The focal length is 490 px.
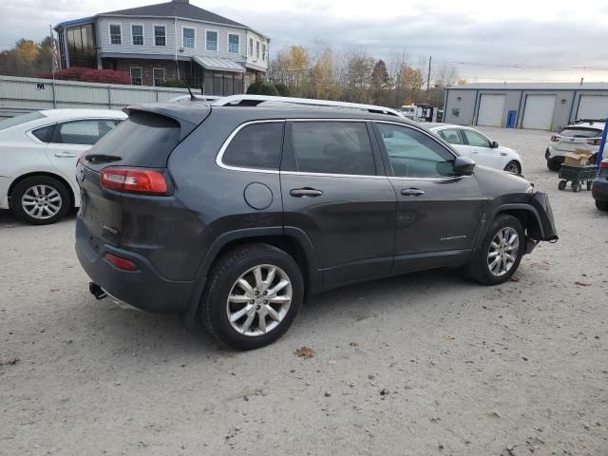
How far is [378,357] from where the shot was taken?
12.2 feet

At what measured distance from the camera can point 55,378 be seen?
3.29m

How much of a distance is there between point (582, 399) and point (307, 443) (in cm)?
188

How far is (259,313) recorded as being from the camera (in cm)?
368

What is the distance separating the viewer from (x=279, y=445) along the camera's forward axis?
2.73 m

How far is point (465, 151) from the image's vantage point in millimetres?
11773

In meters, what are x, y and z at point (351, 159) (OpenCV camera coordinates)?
(0.40, -0.57, 4.11)

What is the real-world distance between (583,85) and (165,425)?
59726mm

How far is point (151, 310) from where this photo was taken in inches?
131

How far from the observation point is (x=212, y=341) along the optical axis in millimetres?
3877

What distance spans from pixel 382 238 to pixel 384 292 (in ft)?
3.20

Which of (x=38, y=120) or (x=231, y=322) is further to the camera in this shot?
(x=38, y=120)

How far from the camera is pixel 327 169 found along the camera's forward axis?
393cm

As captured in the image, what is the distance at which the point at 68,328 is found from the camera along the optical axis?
4008mm

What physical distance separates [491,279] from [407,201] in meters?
1.60

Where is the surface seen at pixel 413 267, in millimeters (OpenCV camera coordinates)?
(1010, 363, 4551)

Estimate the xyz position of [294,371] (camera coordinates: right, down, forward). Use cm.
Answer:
(-7, 101, 348)

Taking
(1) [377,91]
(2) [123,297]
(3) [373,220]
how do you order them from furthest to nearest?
(1) [377,91], (3) [373,220], (2) [123,297]

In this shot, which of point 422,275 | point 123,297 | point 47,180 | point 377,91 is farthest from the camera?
point 377,91

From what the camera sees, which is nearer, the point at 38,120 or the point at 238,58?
the point at 38,120

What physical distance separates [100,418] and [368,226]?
2.40 meters

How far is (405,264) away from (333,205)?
1.03 metres

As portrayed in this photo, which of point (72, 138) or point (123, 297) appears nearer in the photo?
point (123, 297)
